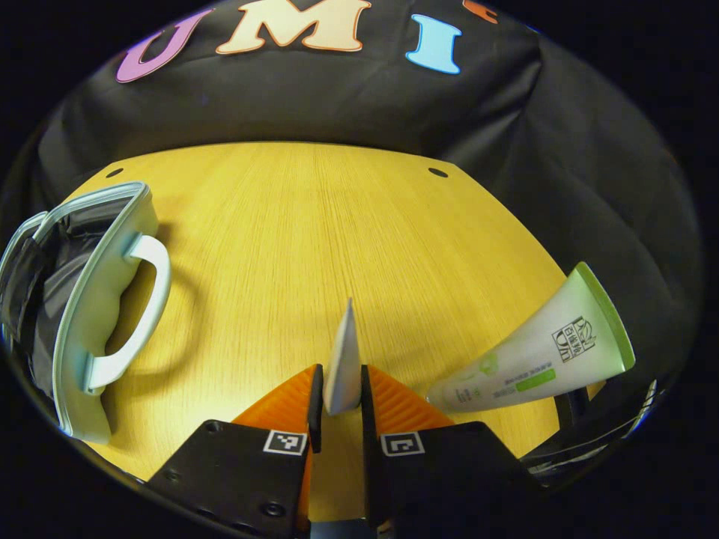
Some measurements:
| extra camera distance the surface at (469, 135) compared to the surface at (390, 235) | 23.8 cm |
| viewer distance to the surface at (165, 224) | 23.2 cm |
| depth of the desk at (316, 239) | 26.3 cm |
